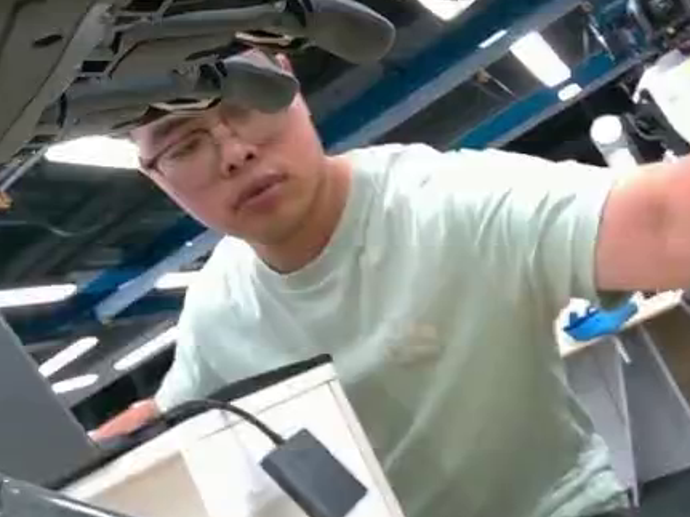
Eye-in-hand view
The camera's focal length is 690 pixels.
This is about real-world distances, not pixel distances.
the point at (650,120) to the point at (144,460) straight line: 2128 millimetres
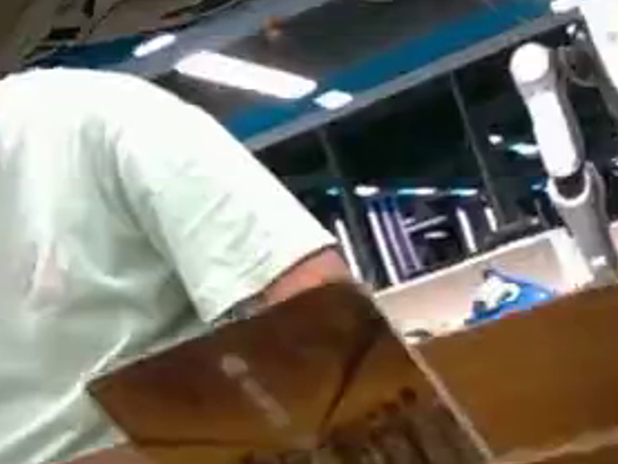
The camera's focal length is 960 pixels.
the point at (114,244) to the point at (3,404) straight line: 182 millimetres
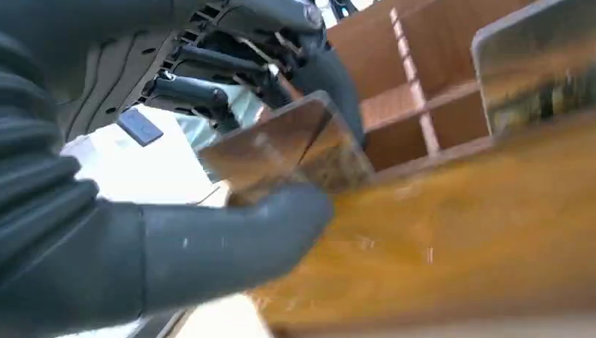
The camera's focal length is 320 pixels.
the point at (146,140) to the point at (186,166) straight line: 161 millimetres
